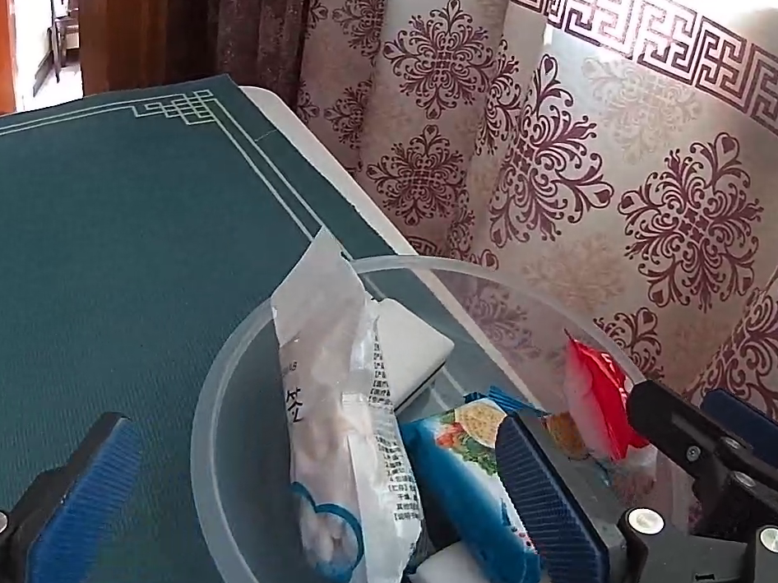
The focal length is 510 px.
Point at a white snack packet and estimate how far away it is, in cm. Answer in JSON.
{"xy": [360, 510], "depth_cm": 14.7}
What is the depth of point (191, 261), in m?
0.300
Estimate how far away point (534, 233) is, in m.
0.341
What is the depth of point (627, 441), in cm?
16.9
